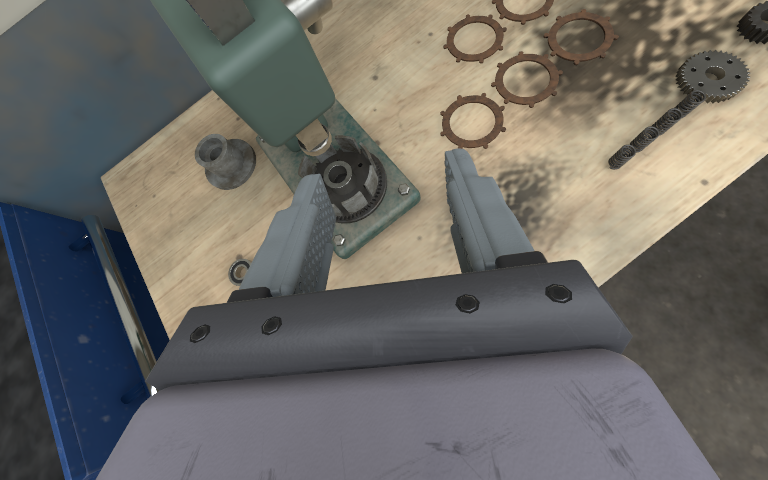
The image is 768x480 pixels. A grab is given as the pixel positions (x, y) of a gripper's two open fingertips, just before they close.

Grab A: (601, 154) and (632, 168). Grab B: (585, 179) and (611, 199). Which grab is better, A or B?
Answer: A

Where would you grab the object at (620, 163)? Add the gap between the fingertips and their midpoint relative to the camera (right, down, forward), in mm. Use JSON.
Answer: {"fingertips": [[603, 151], [630, 171]], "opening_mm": 38, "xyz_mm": [292, -99, 372]}

